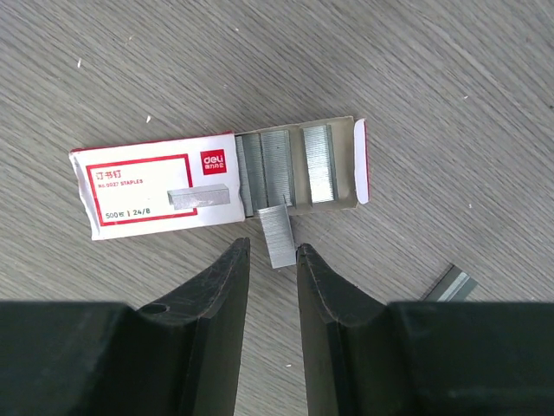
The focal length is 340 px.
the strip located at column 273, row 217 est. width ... 1.3cm.
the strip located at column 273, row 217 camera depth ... 15.8cm.
